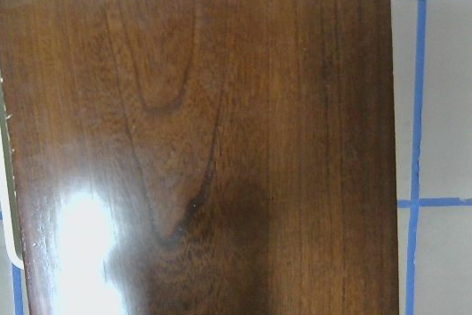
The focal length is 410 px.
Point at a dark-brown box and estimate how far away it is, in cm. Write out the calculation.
Position in the image: (197, 185)
Opposite edges: (18, 198), (394, 186)
Size in the image = sqrt((394 - 18)^2 + (198 - 186)^2) = 376 px
Physical size: about 25.7 cm
Depth = focal length * physical size / size in the image = 410 * 25.7 / 376 = 28.0 cm
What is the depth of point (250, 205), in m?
0.283
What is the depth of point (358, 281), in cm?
28.9
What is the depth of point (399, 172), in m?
0.491
